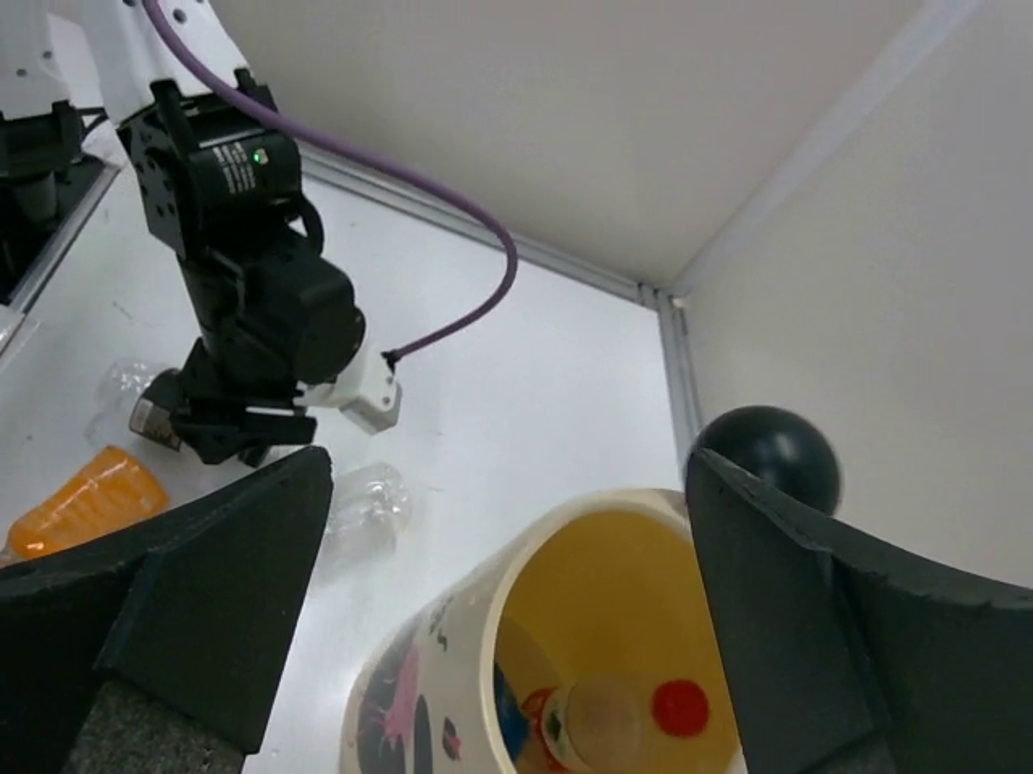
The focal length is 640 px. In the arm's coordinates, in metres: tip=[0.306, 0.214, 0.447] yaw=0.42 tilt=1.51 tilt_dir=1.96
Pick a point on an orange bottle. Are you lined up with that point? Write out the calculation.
Orange bottle: pixel (113, 492)
Spot straight below the gripper: (237, 712)
Error right in the image ≈ -0.124 m
Error up in the image ≈ 0.127 m
Image right, in the arm's axes = (cos(yaw), sin(yaw)) = (cos(0.42), sin(0.42)) = (0.913, 0.408)
Image up, in the arm's axes = (-sin(yaw), cos(yaw)) = (-0.408, 0.913)
Move = error right × image right + error up × image up = -0.124 × (0.913, 0.408) + 0.127 × (-0.408, 0.913) = (-0.165, 0.065) m
Goal = tip + move = (0.306, 0.214) + (-0.165, 0.065) = (0.141, 0.279) m
Length of the move = √((-0.165)² + 0.065²) = 0.177 m
Lined up (within 0.02 m)? 0.177 ≥ 0.02, so no
